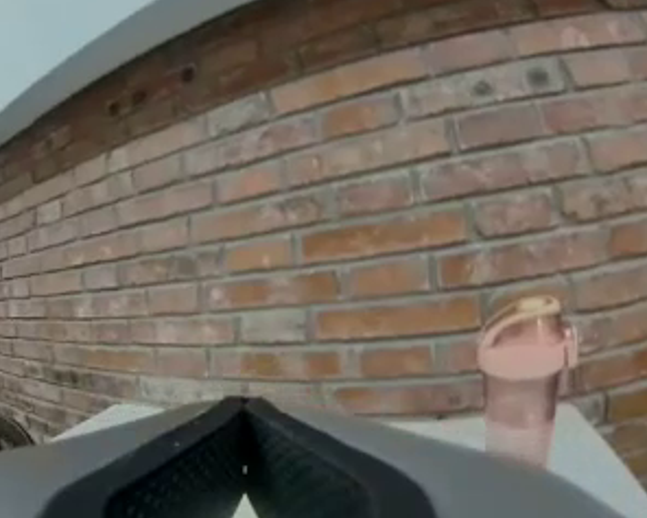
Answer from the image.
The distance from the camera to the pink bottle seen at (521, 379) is 29.4 cm.
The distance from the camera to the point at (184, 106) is 50.4 cm.
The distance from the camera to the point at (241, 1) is 41.3 cm.
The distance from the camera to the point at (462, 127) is 42.1 cm.
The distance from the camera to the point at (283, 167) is 47.7 cm.
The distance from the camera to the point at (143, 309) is 55.0 cm.
